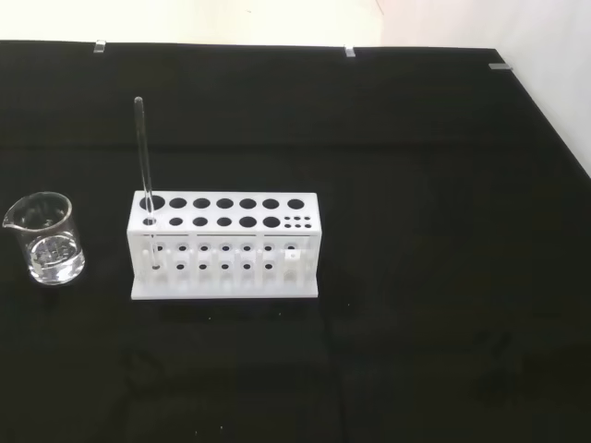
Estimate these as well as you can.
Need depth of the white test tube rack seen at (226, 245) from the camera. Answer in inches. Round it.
27 in

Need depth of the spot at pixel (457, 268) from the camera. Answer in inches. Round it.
31 in

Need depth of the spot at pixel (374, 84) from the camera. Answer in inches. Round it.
43 in

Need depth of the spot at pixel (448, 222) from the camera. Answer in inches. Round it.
33 in

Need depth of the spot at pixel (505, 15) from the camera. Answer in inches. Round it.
48 in

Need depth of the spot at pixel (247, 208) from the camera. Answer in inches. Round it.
27 in

